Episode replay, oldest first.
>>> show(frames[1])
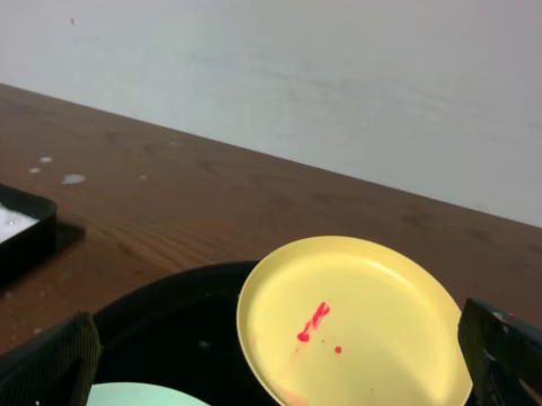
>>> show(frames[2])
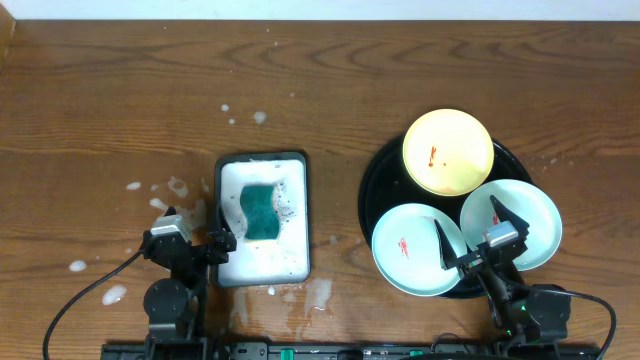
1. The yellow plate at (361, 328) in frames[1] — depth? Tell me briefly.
307 millimeters.
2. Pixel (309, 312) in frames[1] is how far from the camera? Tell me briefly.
Pixel (309, 312) in frames[1] sits about 312 millimeters away.
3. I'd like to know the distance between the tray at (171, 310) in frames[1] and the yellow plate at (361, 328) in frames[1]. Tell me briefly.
Roughly 162 millimeters.
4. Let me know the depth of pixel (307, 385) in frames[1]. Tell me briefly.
Its depth is about 266 millimeters.
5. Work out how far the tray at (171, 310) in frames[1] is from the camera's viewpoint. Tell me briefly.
That's 312 millimeters.
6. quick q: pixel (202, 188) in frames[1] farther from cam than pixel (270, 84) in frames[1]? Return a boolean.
false
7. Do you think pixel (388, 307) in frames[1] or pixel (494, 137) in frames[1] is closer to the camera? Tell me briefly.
Should be pixel (388, 307) in frames[1].
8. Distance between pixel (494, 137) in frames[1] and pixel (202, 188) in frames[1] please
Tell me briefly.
They're about 417 millimeters apart.
